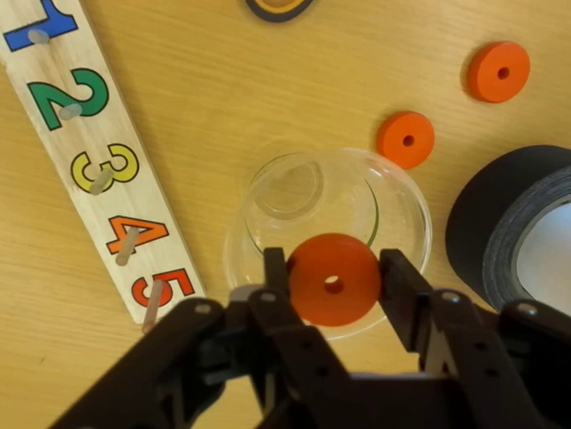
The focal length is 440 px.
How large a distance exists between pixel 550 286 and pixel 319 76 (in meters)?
0.18

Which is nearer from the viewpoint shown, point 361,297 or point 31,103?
point 361,297

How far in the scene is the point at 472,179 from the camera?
31.9 cm

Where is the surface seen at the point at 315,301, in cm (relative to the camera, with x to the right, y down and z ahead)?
(1.2, 3.5, 17.5)

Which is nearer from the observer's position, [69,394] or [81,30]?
[81,30]

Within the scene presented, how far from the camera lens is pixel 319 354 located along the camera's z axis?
0.09m

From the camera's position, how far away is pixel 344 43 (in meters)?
0.27

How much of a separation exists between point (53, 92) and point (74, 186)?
56mm

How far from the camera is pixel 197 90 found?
0.27 metres

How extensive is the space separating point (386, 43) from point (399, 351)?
0.24 meters

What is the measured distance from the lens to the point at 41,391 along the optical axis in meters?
0.32

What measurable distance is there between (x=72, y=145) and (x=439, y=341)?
0.753 ft

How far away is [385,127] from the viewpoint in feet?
0.95

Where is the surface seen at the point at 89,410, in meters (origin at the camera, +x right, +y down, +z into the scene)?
(-0.037, 0.037, 0.081)

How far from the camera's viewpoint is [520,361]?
12.0cm

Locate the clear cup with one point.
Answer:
(400,208)

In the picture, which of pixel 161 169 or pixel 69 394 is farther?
pixel 69 394

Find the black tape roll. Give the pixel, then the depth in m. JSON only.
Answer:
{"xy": [493, 199], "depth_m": 0.293}

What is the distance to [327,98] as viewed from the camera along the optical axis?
28.2 cm

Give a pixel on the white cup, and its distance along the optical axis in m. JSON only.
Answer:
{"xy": [568, 250], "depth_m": 0.256}
